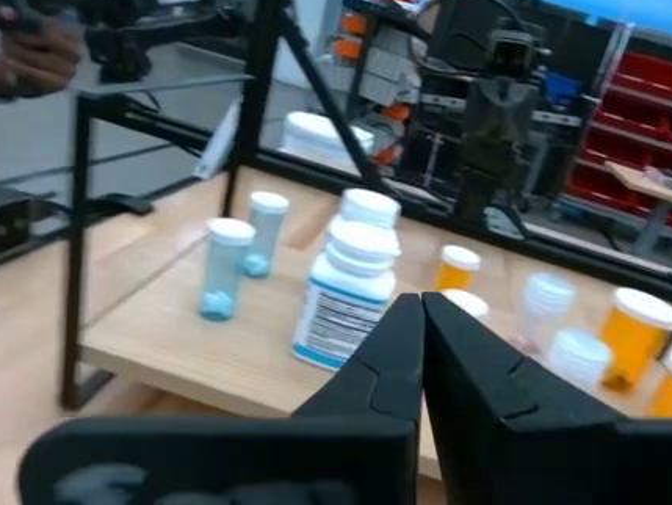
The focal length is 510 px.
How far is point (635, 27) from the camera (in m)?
3.87
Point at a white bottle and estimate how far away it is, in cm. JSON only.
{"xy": [351, 283], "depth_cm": 28.1}
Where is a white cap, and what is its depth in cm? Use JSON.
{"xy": [643, 306], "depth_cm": 35.8}
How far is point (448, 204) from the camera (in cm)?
77.1
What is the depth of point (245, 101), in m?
0.74
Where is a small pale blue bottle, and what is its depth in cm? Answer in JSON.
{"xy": [232, 232], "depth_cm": 30.4}
